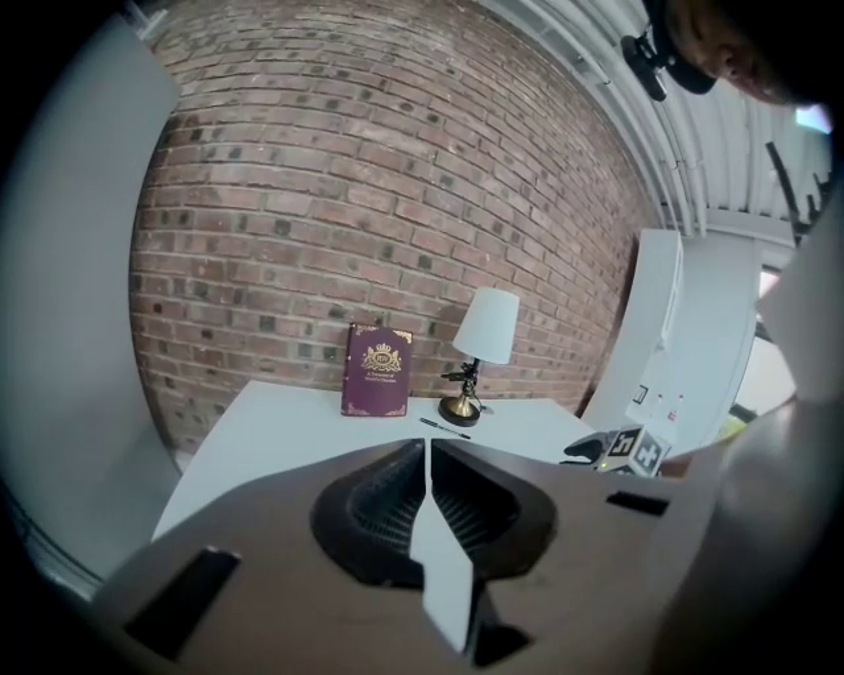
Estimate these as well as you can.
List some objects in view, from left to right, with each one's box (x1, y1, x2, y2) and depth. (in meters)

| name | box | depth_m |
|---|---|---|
| purple book | [342, 323, 413, 417] | 0.474 |
| white table lamp | [439, 287, 520, 427] | 0.465 |

